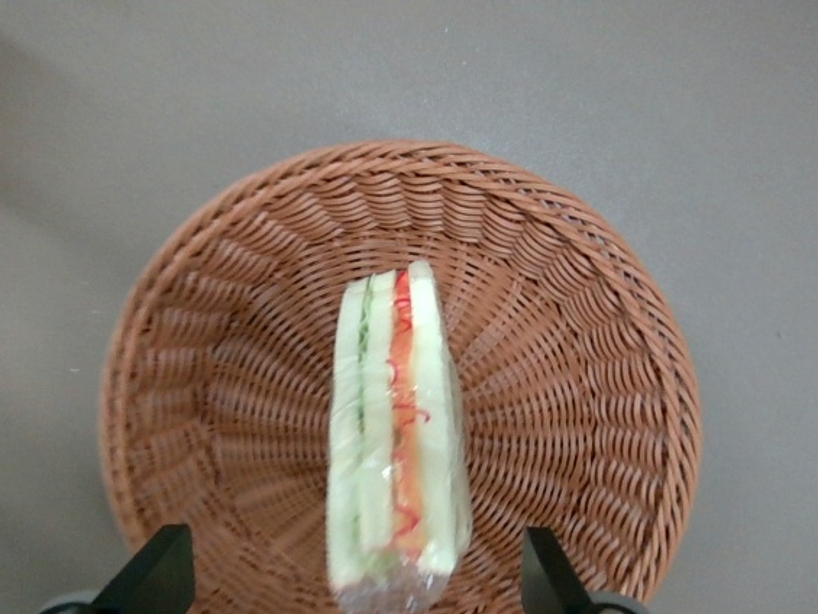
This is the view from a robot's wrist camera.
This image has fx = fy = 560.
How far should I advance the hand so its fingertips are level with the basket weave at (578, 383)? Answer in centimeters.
~14.4 cm

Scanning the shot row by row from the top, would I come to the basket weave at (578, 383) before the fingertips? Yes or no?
yes

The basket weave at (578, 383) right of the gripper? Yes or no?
yes

